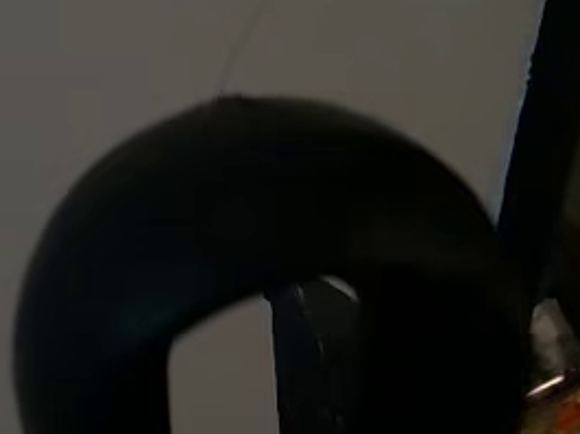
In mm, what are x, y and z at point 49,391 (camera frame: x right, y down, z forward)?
(-15, 11, 54)

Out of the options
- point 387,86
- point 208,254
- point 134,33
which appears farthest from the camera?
point 387,86

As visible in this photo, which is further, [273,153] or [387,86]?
[387,86]

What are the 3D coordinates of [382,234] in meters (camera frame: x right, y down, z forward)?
(0.005, 0.001, 0.053)

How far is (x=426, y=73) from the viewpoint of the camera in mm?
379

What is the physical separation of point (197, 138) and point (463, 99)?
13.96 inches

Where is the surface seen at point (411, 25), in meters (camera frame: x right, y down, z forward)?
(0.047, -0.077, 0.361)

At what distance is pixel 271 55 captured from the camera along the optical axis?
33.4cm

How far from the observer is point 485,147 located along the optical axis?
419mm

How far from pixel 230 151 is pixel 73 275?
0.039 feet

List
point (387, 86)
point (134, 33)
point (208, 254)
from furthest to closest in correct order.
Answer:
point (387, 86)
point (134, 33)
point (208, 254)

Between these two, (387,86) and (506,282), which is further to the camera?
(387,86)

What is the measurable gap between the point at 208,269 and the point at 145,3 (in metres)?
0.261

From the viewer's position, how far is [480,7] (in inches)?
14.64

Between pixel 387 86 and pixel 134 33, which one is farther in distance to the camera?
pixel 387 86

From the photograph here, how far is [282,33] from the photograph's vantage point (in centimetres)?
33.2

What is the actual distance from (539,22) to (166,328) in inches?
14.18

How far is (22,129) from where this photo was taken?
29.7cm

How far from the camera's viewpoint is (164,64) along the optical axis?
311mm

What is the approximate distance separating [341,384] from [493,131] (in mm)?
357

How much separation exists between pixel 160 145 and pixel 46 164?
26.7 cm

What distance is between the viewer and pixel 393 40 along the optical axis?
14.22 inches

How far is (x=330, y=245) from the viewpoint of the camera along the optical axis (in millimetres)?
52
